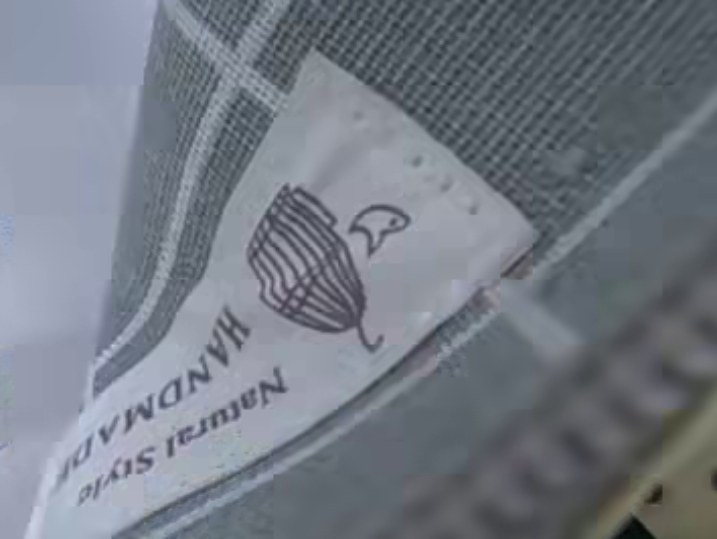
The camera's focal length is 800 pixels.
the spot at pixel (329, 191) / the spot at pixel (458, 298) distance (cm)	1.5
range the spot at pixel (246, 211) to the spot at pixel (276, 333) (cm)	1.3
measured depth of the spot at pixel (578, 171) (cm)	6.6
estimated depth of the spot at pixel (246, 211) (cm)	7.6
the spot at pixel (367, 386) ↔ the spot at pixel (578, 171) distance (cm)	2.4
